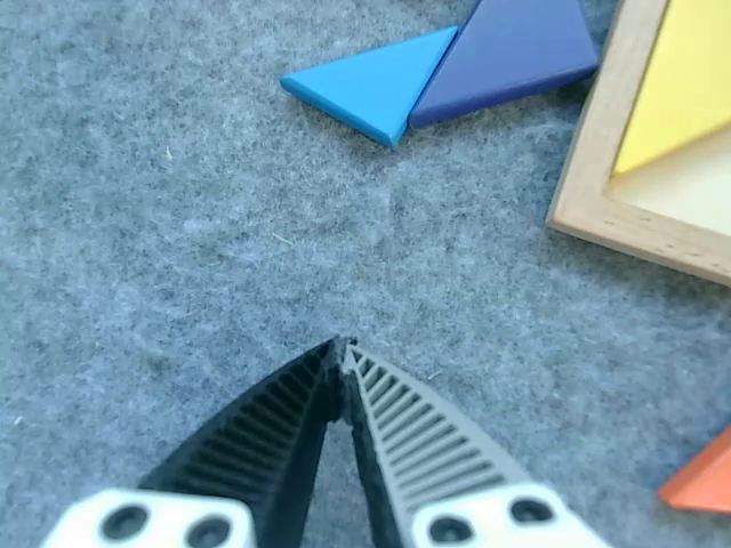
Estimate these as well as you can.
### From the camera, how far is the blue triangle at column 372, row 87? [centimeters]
13 centimeters.

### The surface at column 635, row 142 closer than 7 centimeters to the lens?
No.

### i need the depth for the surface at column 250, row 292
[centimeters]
14 centimeters.

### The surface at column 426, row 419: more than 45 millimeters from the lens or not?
Yes.

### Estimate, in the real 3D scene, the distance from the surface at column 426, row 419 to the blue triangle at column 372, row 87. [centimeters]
8 centimeters.

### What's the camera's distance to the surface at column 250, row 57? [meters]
0.14 meters.

